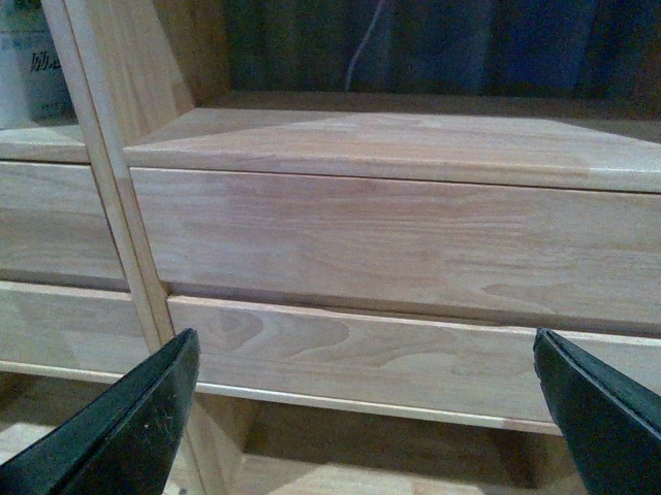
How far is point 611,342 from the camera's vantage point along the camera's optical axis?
1.340ft

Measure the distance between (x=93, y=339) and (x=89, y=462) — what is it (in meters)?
0.53

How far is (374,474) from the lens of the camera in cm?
76.1

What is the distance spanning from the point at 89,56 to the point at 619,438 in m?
0.41

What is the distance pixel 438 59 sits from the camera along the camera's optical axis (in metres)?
0.64

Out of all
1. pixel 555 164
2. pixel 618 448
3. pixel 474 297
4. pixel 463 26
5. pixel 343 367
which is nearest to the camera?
pixel 618 448

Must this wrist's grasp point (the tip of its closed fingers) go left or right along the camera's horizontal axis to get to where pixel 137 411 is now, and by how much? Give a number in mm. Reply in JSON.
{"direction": "left", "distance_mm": 42}

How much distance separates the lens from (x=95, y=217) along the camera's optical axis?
0.42 m

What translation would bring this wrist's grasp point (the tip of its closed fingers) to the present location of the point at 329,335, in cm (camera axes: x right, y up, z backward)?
(-0.9, -7.0, -35.5)

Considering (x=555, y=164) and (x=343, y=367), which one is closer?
(x=555, y=164)

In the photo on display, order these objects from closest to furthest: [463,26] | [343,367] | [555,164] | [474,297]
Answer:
1. [555,164]
2. [474,297]
3. [343,367]
4. [463,26]

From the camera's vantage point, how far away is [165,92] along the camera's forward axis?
0.44 meters

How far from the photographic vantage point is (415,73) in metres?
0.65

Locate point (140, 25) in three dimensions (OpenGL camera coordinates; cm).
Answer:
(-18.1, 21.7, -38.9)

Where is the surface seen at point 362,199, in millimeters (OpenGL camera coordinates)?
(27, 47, -362)

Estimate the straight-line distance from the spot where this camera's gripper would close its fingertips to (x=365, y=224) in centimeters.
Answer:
27.9

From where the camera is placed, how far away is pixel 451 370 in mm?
458

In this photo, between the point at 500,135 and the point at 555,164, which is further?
the point at 500,135

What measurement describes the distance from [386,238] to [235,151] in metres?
0.16

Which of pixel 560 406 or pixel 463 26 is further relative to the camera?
pixel 463 26

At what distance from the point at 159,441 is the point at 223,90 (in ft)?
2.00

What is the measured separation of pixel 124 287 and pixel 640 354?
21.91 inches

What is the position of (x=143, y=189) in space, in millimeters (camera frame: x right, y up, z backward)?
(-179, 60, -389)

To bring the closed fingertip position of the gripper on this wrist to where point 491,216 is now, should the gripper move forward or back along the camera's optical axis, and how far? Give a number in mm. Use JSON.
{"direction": "forward", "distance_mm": 253}

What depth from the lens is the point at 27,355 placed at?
1.806 feet

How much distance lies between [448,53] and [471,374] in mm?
477

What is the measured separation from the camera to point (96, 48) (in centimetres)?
33.3
